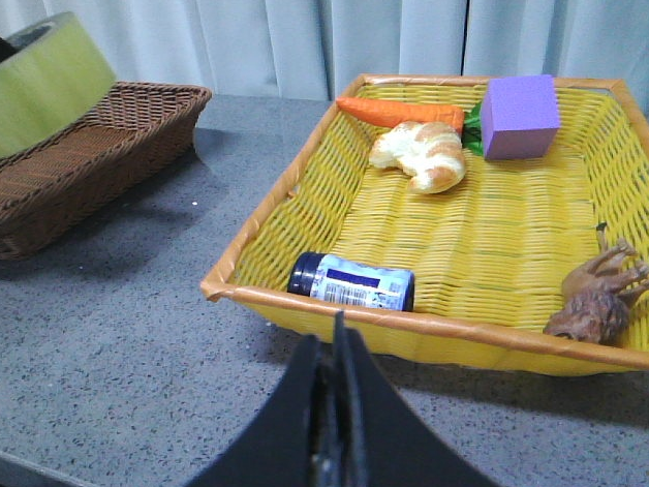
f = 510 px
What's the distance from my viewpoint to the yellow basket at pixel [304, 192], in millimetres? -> approx. 442 millimetres
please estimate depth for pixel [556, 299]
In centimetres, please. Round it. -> approx. 36 centimetres
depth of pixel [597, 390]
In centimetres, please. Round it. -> approx. 31 centimetres
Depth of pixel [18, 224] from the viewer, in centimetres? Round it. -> approx. 42 centimetres
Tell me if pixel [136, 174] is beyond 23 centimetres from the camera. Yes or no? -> yes
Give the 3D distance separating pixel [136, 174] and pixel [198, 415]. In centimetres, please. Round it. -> approx. 32 centimetres
